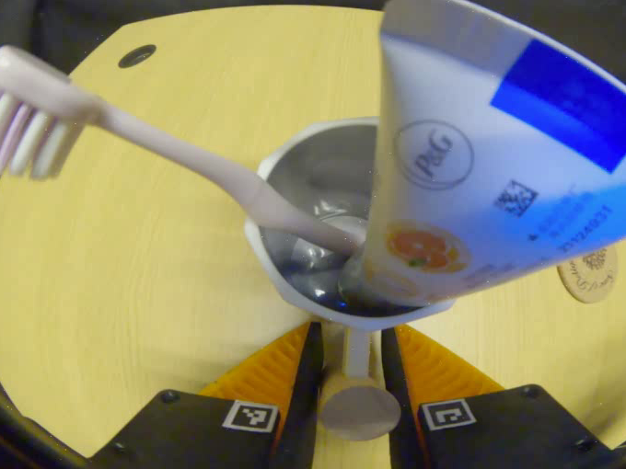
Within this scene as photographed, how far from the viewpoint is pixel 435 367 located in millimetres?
99

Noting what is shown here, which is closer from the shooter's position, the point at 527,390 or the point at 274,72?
the point at 527,390

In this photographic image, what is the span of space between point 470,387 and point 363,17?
489 millimetres

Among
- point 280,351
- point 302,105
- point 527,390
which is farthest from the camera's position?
point 302,105

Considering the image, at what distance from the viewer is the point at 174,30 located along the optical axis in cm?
32.6

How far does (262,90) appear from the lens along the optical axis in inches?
10.24

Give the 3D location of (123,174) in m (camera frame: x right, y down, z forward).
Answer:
(-0.176, -0.056, 0.225)

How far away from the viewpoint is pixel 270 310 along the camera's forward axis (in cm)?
18.5

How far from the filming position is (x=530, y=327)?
175 mm

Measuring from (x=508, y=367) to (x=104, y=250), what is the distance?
33.1 cm

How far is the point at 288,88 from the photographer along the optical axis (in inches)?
10.24

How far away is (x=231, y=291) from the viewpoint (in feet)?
0.623

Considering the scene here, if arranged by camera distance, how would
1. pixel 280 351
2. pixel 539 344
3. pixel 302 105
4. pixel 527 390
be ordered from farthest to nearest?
pixel 302 105 → pixel 539 344 → pixel 280 351 → pixel 527 390

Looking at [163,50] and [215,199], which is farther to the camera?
[163,50]

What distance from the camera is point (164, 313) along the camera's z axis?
183 mm

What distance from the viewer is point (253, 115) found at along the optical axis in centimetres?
24.7

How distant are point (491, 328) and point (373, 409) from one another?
150 millimetres

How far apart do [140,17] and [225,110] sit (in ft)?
2.086

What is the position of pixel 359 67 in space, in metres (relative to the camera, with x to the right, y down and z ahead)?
(0.048, -0.208, 0.272)

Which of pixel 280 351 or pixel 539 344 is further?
pixel 539 344

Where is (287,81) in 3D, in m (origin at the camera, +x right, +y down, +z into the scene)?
(-0.030, -0.178, 0.265)

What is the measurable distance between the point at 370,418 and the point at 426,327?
0.122 m

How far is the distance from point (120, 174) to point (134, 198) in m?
0.040
